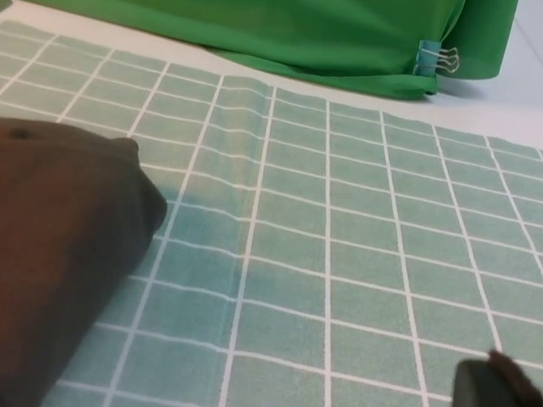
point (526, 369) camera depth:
37.8cm
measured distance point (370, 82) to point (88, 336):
41.0cm
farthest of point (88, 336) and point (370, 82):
Point (370, 82)
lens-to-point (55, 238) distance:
32.2cm
